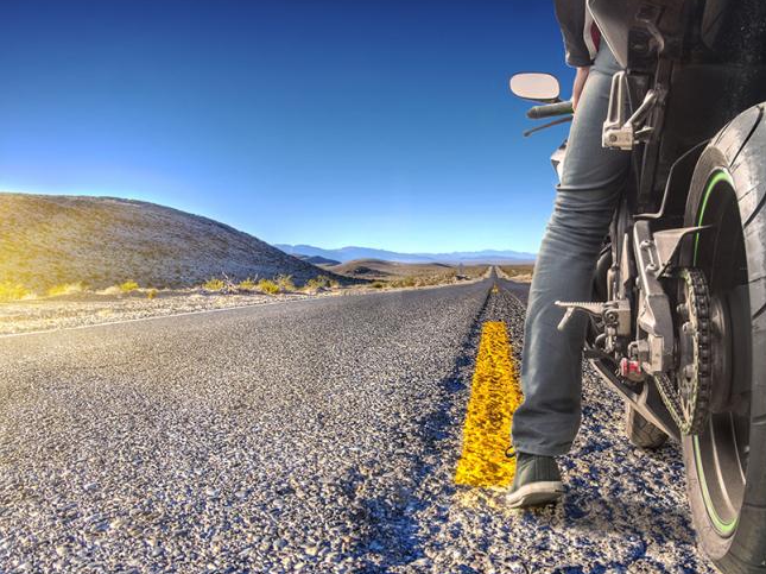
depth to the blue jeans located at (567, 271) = 133 cm
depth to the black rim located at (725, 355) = 100 cm
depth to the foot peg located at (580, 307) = 125 cm
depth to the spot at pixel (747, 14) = 103 cm
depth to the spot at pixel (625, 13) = 109 cm
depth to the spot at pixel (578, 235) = 132 cm
